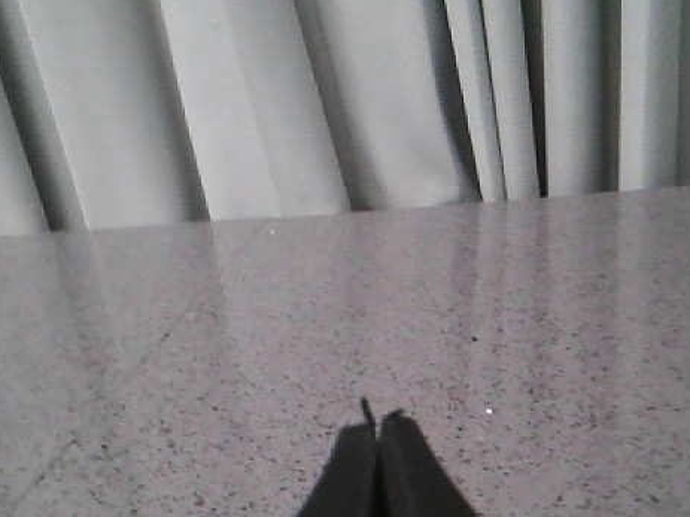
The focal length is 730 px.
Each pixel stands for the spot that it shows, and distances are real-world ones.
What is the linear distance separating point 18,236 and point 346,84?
1.122 feet

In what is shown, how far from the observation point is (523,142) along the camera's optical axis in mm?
615

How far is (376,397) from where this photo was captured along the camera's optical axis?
34.2 cm

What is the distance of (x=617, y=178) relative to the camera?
62.6 cm

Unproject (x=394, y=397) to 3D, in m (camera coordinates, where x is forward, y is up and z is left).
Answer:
(0.340, -0.065, -0.023)

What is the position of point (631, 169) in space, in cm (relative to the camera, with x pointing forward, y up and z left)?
(61.3, 7.6, -24.3)

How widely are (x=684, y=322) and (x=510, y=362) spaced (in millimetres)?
97

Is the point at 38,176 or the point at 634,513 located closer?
the point at 634,513

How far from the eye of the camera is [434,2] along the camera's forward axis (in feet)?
1.952

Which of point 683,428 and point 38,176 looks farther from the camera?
point 38,176

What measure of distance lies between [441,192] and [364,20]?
0.161 meters

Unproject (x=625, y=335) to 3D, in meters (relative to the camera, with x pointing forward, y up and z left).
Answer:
(0.365, -0.039, -0.143)

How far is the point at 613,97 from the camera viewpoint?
60.9cm

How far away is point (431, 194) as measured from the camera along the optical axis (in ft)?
2.158

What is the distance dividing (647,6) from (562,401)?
377 mm

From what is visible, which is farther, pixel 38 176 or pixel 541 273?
pixel 38 176

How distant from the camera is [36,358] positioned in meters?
0.435

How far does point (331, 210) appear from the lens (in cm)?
66.5

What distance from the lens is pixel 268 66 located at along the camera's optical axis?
0.620 metres

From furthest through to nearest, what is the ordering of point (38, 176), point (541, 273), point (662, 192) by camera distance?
point (38, 176), point (662, 192), point (541, 273)

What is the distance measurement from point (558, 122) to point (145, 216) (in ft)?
1.260

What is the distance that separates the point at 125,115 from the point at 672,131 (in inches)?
18.68

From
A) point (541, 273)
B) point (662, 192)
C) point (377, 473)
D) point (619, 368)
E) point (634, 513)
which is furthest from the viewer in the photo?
point (662, 192)
